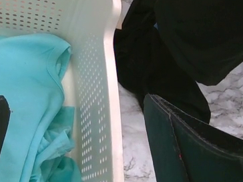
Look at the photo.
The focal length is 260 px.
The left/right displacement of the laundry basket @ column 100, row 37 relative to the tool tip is 22 mm to the right.
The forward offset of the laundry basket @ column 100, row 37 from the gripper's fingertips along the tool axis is 132 mm.
